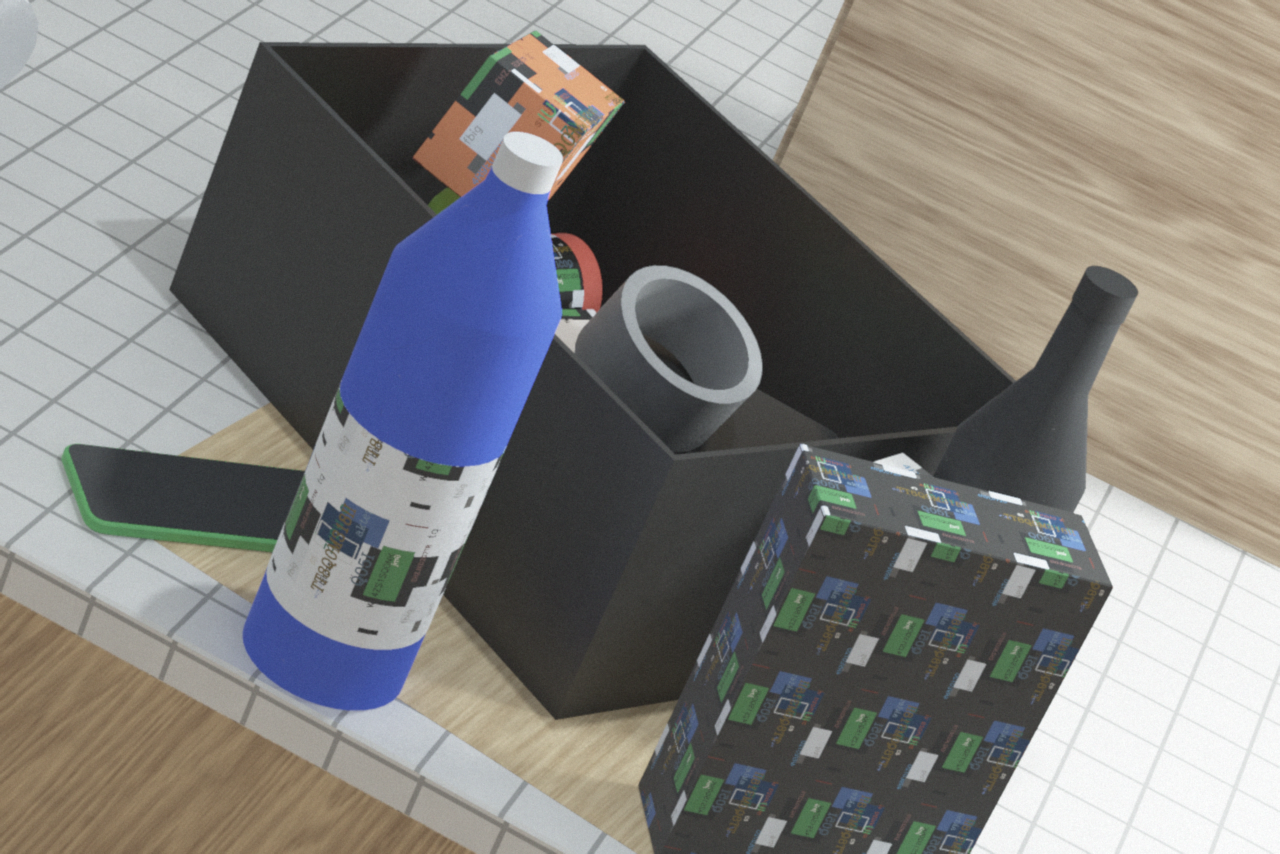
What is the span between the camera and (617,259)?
227.8 centimetres

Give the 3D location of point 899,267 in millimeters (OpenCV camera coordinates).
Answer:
(169, -104, 2357)

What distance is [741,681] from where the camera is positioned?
5.823 feet

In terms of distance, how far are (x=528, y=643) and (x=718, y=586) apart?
0.345 feet

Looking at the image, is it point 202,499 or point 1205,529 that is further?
point 1205,529

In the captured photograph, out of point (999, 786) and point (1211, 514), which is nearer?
point (999, 786)

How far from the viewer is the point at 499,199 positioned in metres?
1.723

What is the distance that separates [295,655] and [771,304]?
477 mm

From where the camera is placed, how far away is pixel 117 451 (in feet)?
6.378

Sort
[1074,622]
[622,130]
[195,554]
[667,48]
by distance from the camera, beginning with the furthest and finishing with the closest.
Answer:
[667,48]
[622,130]
[195,554]
[1074,622]

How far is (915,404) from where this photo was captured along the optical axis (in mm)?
2101

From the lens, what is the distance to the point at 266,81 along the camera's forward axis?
80.53 inches

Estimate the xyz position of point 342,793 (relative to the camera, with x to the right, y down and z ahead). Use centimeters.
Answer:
(-24.9, 30.7, 302.8)

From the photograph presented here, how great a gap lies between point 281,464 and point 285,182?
0.528ft

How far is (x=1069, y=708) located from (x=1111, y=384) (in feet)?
1.014

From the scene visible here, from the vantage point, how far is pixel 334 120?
2003 mm

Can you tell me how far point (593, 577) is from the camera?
6.143 ft
